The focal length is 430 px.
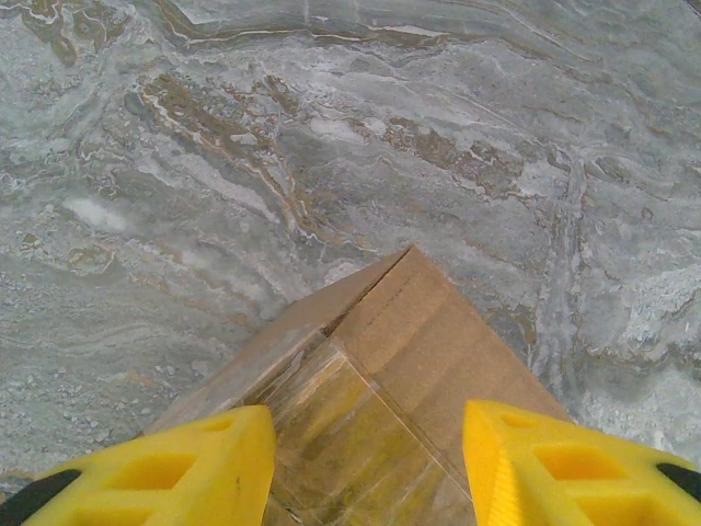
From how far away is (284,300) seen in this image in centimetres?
26.4

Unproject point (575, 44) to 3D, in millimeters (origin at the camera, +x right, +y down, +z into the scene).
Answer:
(205, -205, 397)

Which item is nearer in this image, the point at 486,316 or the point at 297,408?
the point at 297,408

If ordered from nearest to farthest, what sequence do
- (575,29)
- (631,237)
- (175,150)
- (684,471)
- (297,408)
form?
(684,471) < (297,408) < (175,150) < (631,237) < (575,29)

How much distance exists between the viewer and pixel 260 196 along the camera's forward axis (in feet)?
0.890

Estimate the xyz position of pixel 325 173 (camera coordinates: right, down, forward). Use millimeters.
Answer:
(-20, -60, 289)

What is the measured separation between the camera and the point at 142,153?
252 millimetres

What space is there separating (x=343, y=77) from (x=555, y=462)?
0.961 ft

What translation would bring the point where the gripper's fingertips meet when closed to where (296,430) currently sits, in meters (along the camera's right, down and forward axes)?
(-0.015, 0.003, 0.004)

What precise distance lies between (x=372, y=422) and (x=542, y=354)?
26.0 centimetres

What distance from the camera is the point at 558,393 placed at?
0.318m

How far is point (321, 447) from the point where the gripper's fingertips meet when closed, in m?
0.013

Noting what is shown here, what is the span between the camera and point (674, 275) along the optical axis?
1.257ft

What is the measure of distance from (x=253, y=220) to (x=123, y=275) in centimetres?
7.9

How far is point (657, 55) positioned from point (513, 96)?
0.207m

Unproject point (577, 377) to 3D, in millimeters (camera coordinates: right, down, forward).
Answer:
(170, 87, 327)

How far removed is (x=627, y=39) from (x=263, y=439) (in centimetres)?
51.3

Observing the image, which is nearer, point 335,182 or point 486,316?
point 335,182

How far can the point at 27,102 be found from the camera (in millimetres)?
237

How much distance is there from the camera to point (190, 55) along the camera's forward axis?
0.273m

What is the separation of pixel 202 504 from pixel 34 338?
21.3 centimetres

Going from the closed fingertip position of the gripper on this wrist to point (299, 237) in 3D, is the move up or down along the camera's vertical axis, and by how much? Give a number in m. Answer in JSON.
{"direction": "up", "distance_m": 0.052}

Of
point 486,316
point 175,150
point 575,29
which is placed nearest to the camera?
point 175,150

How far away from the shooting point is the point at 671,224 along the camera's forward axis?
39.5 centimetres

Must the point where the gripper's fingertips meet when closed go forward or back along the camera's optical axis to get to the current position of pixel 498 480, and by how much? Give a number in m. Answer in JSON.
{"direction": "back", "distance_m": 0.022}

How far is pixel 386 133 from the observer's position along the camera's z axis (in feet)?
1.018

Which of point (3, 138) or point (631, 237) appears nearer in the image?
point (3, 138)
